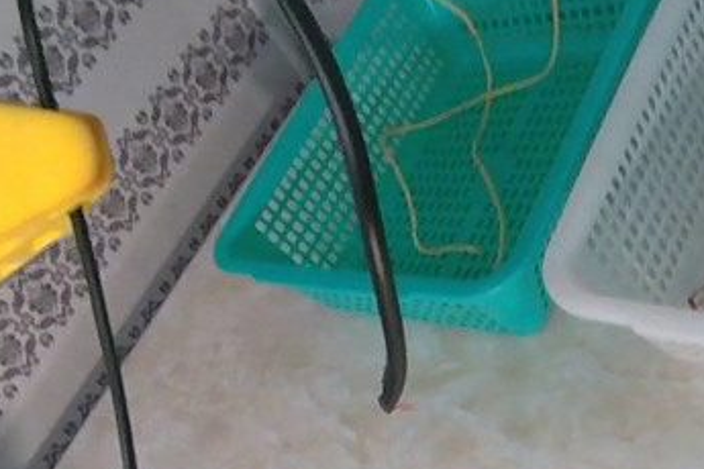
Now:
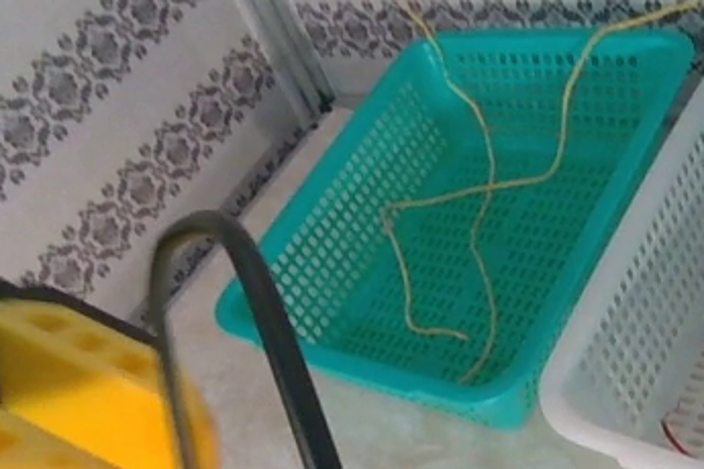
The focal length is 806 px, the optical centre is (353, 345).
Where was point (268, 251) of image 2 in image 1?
[263, 187]
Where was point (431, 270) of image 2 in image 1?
[437, 190]
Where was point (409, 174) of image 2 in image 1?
[406, 98]
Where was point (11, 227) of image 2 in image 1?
hidden
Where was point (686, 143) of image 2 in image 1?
out of view
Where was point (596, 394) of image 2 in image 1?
[611, 274]
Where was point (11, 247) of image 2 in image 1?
hidden
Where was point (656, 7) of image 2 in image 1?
out of view
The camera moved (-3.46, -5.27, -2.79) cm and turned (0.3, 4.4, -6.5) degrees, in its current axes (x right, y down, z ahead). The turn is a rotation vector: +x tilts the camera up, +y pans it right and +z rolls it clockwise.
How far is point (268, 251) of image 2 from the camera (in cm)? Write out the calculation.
Same point in image 1: (263, 187)
Lens distortion: small
Without the rotation = (263, 187) rotated by (-0.3, -4.4, 6.5) degrees = (218, 177)
Parallax in y = 177 − 251 = -74 px
Pixels from centre = 177 − 345 = -168 px
Depth = (focal length × move down − pixels from centre × move ahead) / parallax = (806 × (-5.27) − (-168) × (-2.79)) / (-74) = (-4247.62 − 468.72) / (-74) = -4716.34 / (-74) = 63.7 cm
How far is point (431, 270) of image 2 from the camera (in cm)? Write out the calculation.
Same point in image 1: (437, 190)
Lens distortion: small
Without the rotation = (437, 190) rotated by (-0.3, -4.4, 6.5) degrees = (392, 202)
Parallax in y = 202 − 270 = -68 px
Pixels from centre = 202 − 345 = -143 px
Depth = (focal length × move down − pixels from centre × move ahead) / parallax = (806 × (-5.27) − (-143) × (-2.79)) / (-68) = (-4247.62 − 398.97) / (-68) = -4646.59 / (-68) = 68.3 cm
